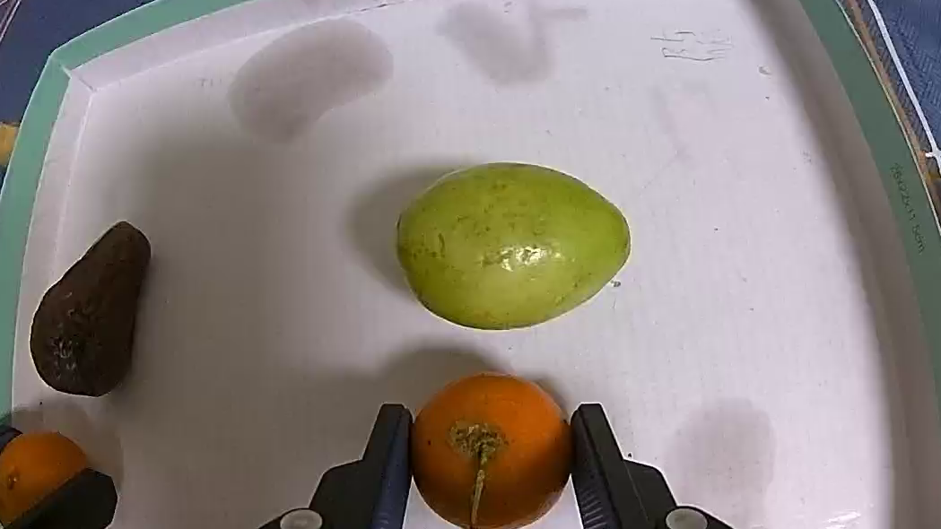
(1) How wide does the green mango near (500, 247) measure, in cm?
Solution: 3.6 cm
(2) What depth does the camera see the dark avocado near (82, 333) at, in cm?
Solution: 12.5 cm
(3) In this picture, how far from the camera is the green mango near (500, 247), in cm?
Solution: 11.3 cm
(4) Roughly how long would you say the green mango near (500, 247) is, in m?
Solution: 0.052 m
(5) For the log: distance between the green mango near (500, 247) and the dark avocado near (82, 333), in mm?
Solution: 120 mm
